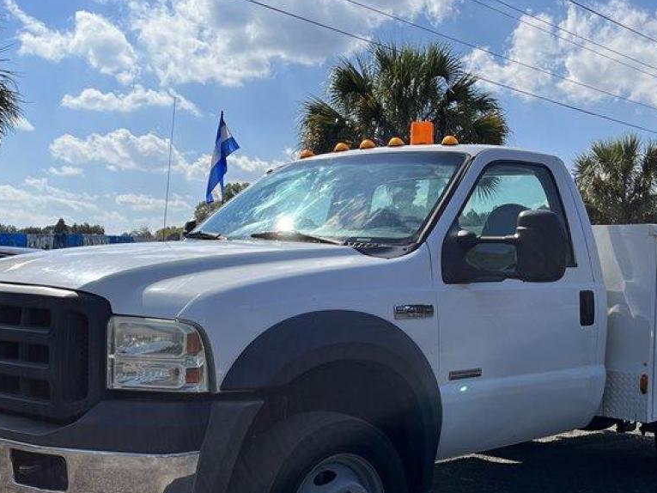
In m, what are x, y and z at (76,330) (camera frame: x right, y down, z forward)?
(-0.94, 0.31, 3.39)

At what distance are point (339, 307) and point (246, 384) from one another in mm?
564

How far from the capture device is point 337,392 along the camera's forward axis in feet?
13.2

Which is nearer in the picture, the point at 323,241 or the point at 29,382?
the point at 29,382

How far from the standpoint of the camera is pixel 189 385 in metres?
3.35

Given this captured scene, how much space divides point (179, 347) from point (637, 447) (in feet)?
18.0

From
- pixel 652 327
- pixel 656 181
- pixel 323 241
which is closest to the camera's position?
pixel 323 241

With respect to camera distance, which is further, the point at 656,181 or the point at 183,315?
the point at 656,181

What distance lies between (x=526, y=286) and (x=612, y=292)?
3.13 ft

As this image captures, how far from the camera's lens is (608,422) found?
545 centimetres

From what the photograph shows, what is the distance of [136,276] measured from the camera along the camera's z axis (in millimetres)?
3508

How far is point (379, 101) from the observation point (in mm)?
17823

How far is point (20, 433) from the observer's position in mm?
3414

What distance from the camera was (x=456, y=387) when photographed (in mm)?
4211

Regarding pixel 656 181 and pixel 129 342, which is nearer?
pixel 129 342

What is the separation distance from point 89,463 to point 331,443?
96 cm

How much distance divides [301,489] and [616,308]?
2474mm

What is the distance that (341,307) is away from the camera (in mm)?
3750

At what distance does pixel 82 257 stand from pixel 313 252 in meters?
0.99

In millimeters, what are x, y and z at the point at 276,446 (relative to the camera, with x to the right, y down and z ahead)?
(-202, 783, 3520)

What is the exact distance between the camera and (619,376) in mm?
5182

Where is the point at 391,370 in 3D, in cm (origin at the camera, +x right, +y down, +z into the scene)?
(27, 54, 392)

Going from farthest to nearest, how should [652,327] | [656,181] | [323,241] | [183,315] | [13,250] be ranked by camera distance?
[656,181] → [13,250] → [652,327] → [323,241] → [183,315]
